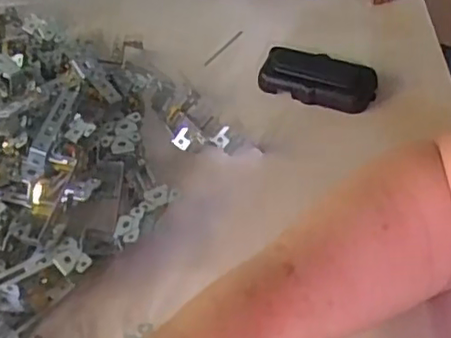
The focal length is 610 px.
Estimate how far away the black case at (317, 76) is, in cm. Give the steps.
Opposite edges: (260, 67), (376, 92)
True size ≈ 11.1 cm
Size in the image = √((376 - 260)² + (92 - 67)²) = 119 px
Depth = focal length · true size / size in the image = 610 · 11.1 / 119 = 56.9 cm
